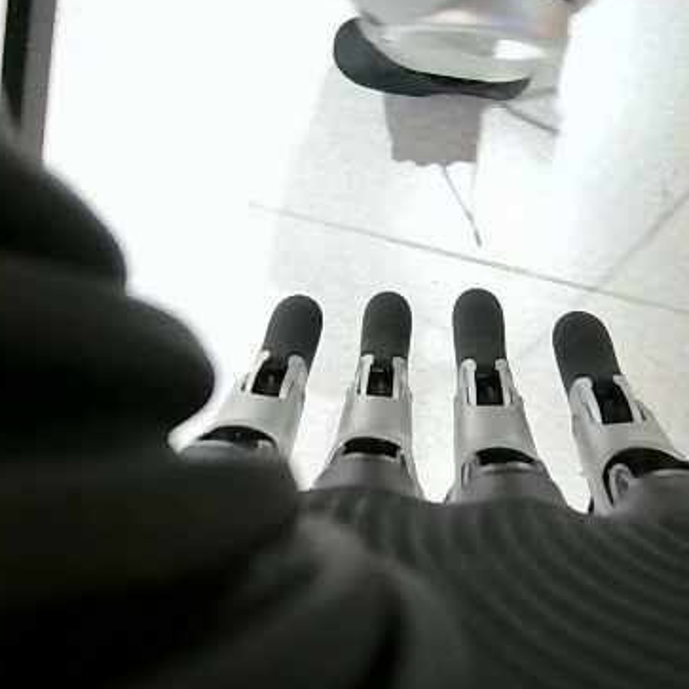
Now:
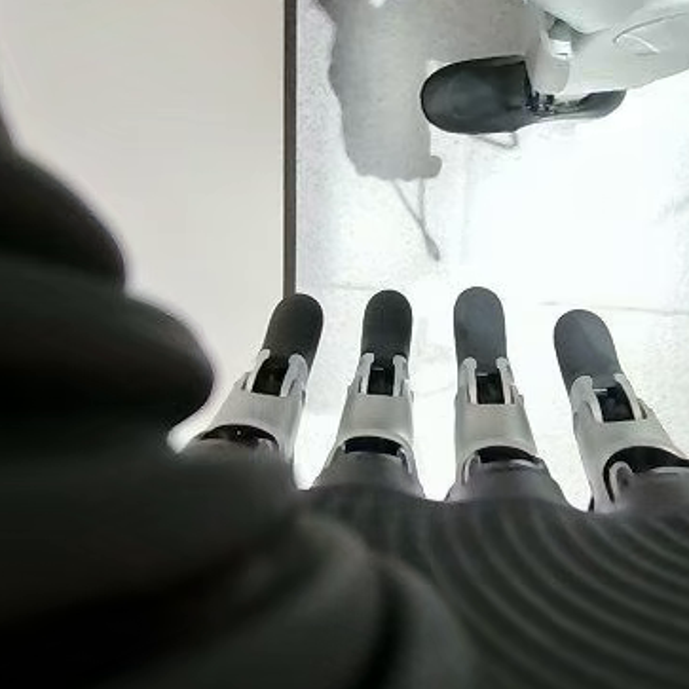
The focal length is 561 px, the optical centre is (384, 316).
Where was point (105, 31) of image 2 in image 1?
out of view
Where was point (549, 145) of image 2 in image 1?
[318, 66]
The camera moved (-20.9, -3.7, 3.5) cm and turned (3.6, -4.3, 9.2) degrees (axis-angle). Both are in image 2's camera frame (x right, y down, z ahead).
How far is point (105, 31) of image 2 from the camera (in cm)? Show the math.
Match in image 1: out of view, so can't triangulate
Depth by eye: about 25.9 cm
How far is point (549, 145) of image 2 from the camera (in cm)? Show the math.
Match in image 1: (318, 66)
Lens distortion: small
Corrected for the turn = (318, 66) rotated by (-3.6, 4.3, -9.2) degrees = (326, 119)
Shift in x = 326 - 549 = -223 px
Pixels from centre = 326 - 384 = -58 px
Depth = (focal length * move right - pixels from centre * move ahead) / shift = (561 * (-20.9) - (-58) * 3.5) / (-223) = (-11724.9 - (-203)) / (-223) = -11521.9 / (-223) = 51.7 cm
